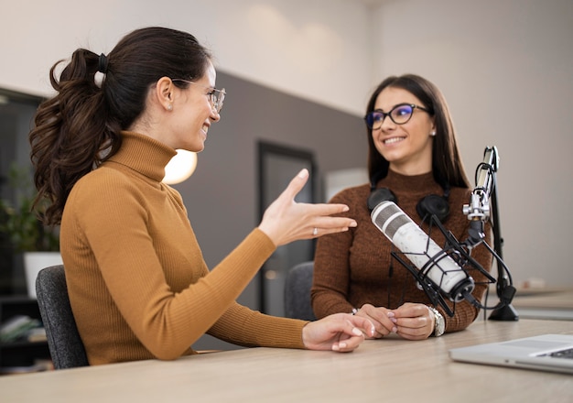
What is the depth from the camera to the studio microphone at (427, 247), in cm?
113.2
